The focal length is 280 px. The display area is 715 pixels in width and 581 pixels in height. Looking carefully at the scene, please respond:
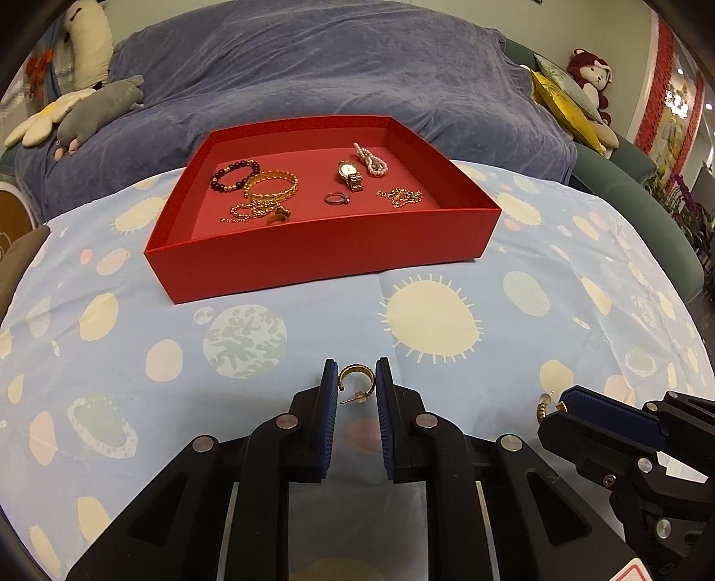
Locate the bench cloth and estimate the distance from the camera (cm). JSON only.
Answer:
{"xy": [536, 313], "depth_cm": 18.8}

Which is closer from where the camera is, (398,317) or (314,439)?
(314,439)

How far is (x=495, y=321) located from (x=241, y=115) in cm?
75.0

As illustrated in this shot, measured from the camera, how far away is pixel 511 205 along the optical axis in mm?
291

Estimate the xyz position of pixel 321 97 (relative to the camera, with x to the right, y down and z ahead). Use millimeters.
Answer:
(-102, -554, 601)

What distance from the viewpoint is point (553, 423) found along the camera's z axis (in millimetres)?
79

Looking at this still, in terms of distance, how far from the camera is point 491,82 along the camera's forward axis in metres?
0.852

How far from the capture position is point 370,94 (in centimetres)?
63.0

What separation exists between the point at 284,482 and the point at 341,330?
108 millimetres

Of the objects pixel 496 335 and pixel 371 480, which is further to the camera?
pixel 496 335

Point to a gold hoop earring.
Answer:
(353, 380)

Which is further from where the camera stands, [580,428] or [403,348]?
[403,348]

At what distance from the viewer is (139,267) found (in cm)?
17.7

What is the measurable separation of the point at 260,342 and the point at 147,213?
0.219 meters

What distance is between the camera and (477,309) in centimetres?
18.4

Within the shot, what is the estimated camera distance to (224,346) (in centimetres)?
14.8

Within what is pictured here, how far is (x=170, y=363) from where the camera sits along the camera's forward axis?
13.5 centimetres

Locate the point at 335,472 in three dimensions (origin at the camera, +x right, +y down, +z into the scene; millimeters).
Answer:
(-11, 82, 113)

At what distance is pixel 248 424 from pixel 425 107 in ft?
2.857
